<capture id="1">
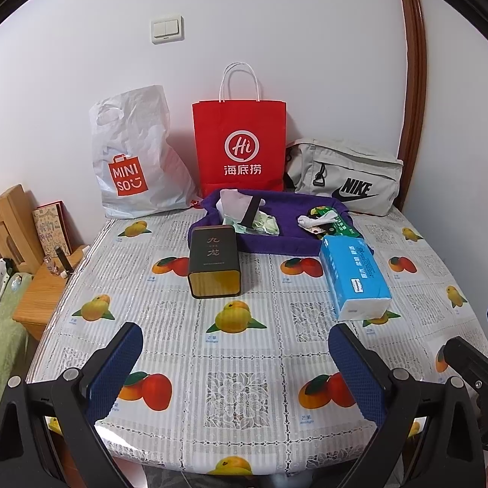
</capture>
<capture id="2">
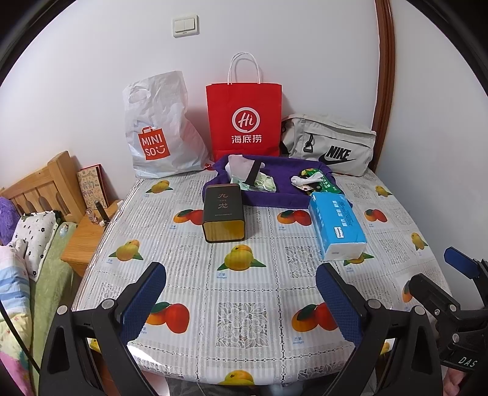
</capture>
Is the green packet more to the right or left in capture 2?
Right.
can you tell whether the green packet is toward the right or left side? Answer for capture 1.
Right.
